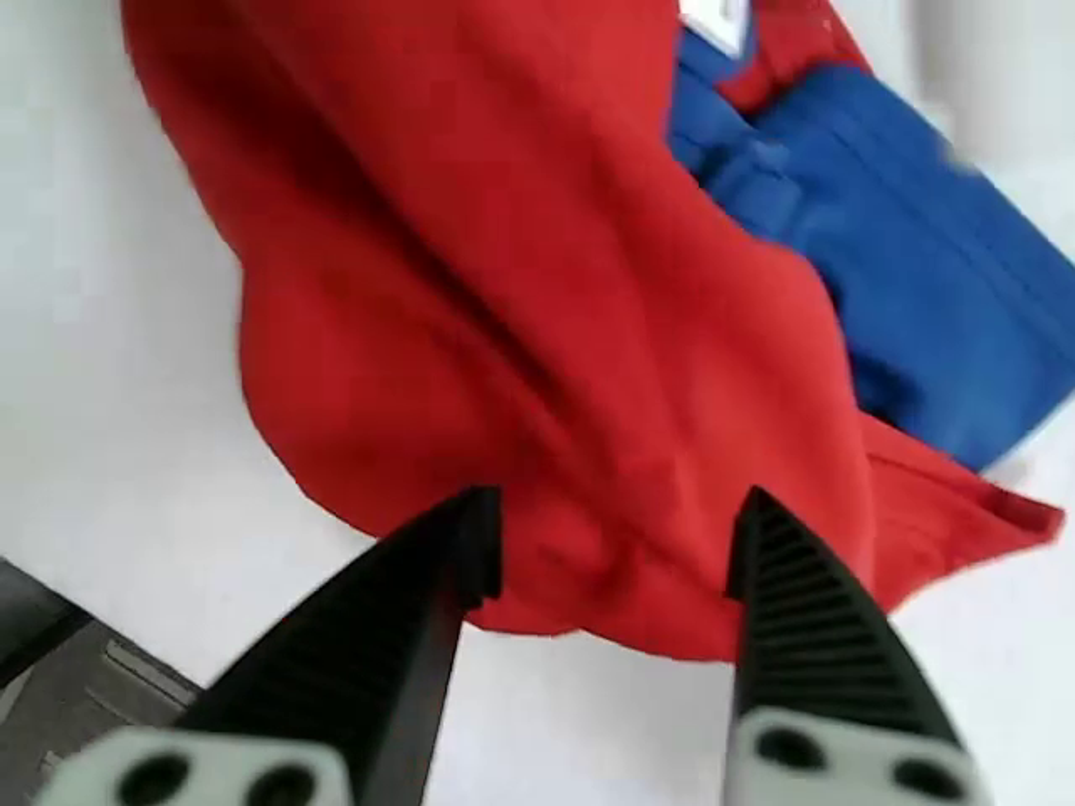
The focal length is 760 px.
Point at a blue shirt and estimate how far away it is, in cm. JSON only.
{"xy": [907, 286], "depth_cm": 19.4}
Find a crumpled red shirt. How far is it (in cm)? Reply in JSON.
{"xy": [504, 301], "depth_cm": 18.5}
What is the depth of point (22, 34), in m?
0.211
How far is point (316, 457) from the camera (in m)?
0.227
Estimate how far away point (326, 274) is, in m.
0.209
